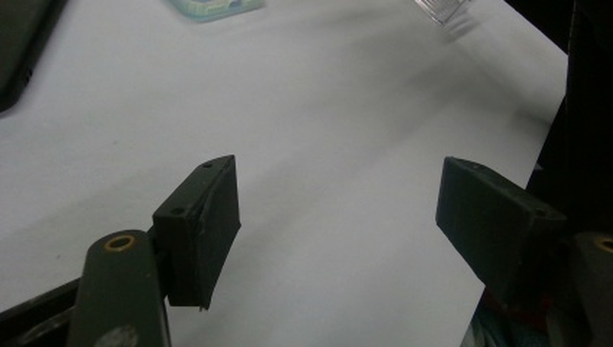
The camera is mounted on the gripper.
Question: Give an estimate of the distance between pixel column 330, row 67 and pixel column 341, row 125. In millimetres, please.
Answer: 54

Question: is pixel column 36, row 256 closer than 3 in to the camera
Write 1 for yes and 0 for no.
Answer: 0

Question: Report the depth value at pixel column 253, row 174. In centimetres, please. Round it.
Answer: 17

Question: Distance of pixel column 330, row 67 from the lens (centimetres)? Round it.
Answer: 24

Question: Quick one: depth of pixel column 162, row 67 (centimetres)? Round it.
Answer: 18

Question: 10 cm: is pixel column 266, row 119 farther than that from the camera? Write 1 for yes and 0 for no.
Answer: 1

